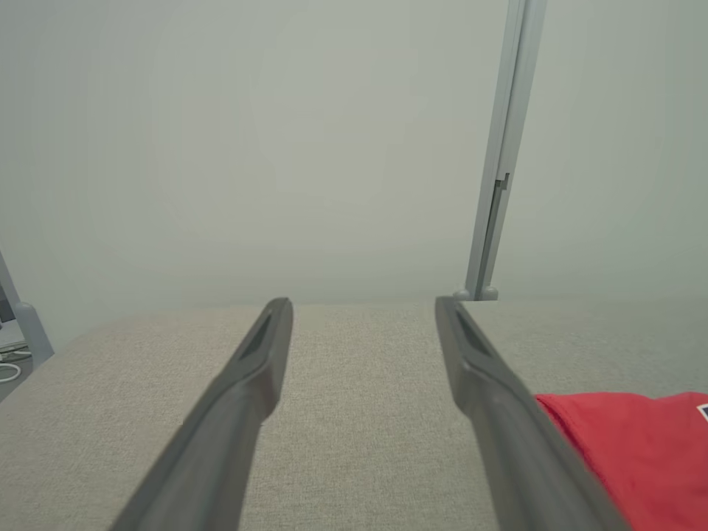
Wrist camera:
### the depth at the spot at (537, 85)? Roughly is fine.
Around 68 cm.

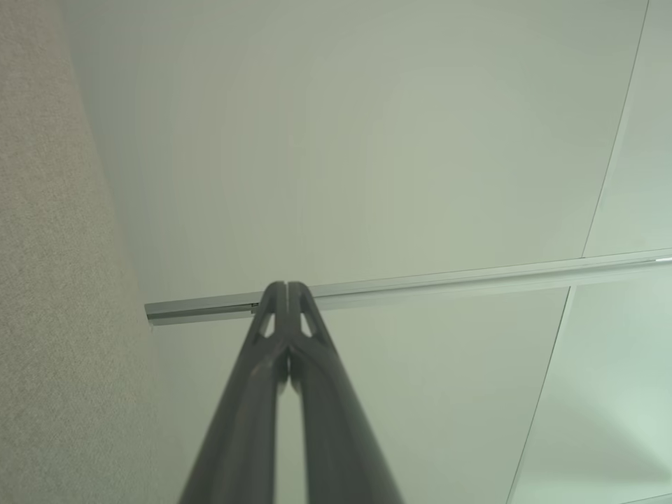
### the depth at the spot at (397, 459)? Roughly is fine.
Around 101 cm.

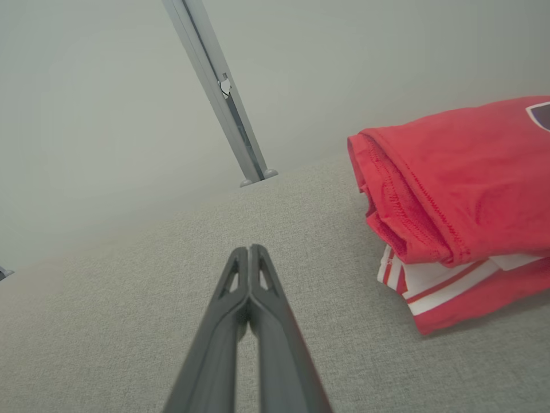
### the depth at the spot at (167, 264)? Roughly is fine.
Around 36 cm.

